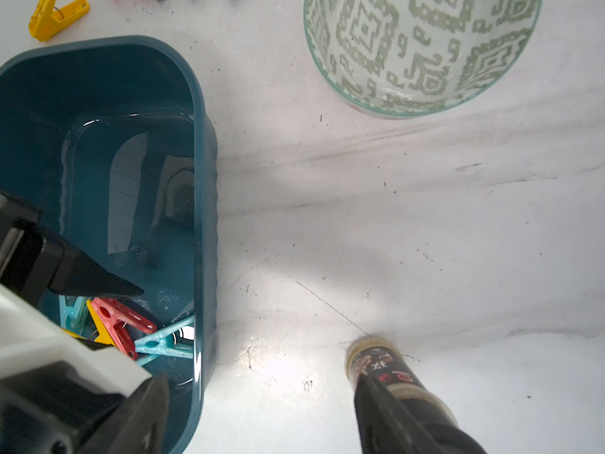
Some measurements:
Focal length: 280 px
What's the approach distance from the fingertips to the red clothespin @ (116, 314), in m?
0.105m
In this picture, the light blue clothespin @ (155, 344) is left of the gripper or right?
left
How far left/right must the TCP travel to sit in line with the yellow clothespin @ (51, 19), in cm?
18.9cm to the left
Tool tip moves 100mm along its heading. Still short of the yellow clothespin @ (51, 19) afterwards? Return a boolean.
true
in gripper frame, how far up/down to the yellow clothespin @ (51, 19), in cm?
13.2cm up
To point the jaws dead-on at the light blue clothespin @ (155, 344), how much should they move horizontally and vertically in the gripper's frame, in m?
0.085m to the left, 0.084m down
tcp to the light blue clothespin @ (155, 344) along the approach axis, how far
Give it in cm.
9.7cm
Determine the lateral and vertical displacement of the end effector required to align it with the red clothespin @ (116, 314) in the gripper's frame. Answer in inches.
4.5in to the left, 2.5in down
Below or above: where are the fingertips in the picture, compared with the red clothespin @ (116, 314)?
below
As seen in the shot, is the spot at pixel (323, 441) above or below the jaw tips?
below
